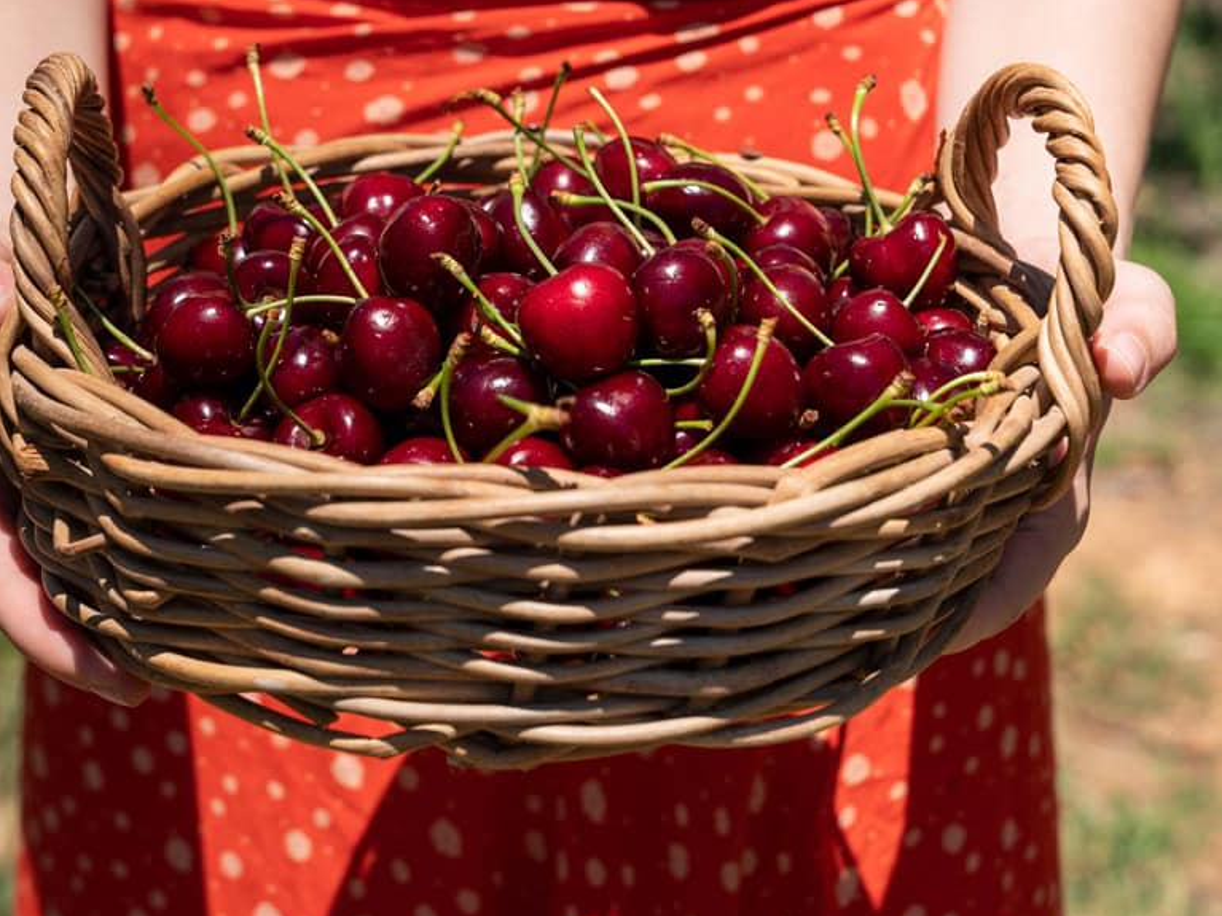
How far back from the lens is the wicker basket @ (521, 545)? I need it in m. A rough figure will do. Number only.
0.65
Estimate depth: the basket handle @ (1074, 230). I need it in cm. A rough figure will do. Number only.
69
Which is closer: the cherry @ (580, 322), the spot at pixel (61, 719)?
cherry @ (580, 322)
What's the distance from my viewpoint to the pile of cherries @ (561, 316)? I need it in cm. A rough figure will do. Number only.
72
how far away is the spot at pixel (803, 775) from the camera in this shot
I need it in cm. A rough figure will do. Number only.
80
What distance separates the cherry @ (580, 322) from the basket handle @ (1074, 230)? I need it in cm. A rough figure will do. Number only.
12
